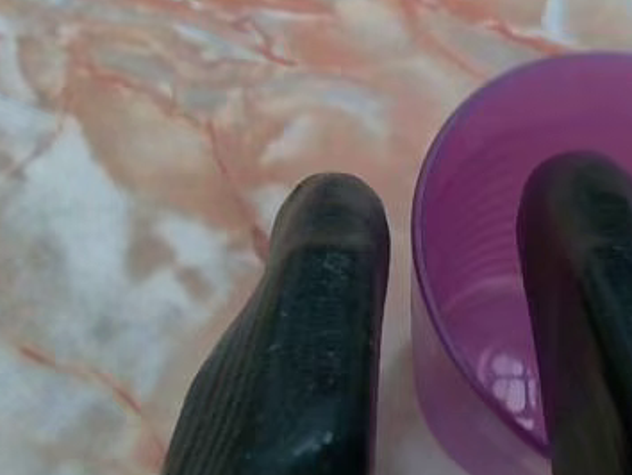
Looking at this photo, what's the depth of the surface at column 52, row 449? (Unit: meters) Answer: roughly 0.183 m
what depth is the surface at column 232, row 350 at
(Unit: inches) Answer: roughly 2.8 in
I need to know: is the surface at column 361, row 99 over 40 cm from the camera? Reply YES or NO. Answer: NO
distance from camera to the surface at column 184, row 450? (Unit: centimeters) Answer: roughly 6.4 cm
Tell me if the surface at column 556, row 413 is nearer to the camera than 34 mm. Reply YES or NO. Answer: NO
